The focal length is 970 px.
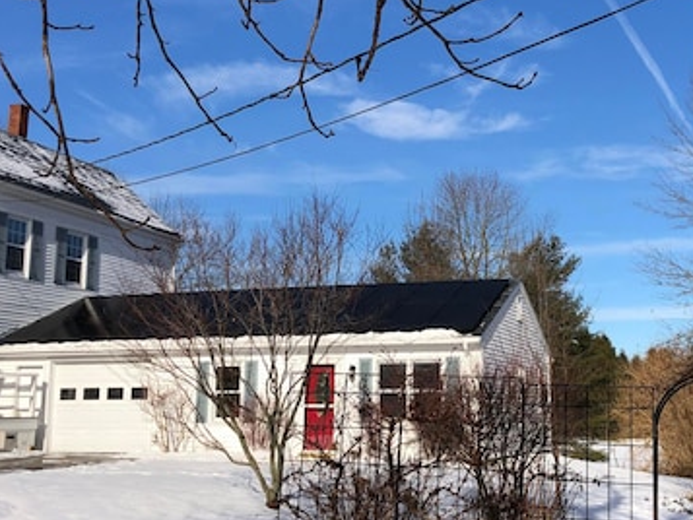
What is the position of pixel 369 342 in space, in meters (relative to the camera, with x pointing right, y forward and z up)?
(0.49, 20.08, -1.72)

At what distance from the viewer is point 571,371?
103 ft

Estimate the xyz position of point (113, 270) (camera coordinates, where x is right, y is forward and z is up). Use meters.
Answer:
(-6.48, 27.37, -0.30)

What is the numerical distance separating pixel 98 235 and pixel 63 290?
1.99 m

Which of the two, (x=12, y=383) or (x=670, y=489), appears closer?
(x=670, y=489)

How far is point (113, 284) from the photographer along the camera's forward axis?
27404 millimetres

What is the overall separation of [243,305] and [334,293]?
7.12 feet

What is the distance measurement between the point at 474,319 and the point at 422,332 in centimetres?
114

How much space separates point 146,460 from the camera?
1944cm

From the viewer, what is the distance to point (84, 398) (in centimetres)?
2265

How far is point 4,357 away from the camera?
2277 cm

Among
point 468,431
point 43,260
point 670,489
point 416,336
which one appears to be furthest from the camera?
point 43,260

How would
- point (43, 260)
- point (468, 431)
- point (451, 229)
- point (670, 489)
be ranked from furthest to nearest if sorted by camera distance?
point (451, 229)
point (43, 260)
point (670, 489)
point (468, 431)

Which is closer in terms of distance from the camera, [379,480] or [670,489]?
[379,480]

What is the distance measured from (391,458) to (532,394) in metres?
1.76

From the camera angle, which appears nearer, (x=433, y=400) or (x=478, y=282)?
(x=433, y=400)

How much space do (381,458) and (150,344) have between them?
11.5m

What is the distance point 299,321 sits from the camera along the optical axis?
56.5ft

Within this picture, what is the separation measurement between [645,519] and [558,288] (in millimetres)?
25407

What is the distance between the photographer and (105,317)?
79.1ft

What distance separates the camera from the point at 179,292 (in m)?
18.5

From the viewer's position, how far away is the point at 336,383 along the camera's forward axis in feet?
66.6

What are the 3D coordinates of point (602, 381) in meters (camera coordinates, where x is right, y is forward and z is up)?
(8.96, 33.30, -4.24)
